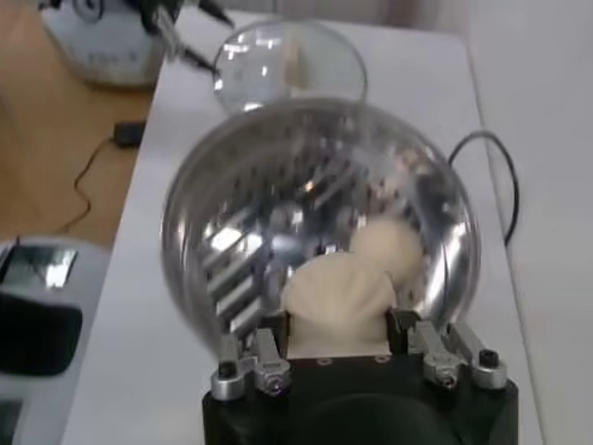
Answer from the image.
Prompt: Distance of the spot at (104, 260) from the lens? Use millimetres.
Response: 1119 mm from the camera.

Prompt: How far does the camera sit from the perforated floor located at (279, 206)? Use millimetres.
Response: Somewhere near 458 mm.

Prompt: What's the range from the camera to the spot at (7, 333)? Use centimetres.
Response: That's 85.3 cm.

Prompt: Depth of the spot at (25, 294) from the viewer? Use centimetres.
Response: 106.6 cm or so.

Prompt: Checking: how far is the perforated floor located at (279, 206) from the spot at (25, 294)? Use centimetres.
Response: Around 93.9 cm, point to point.

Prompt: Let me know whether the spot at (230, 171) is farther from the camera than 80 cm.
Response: no

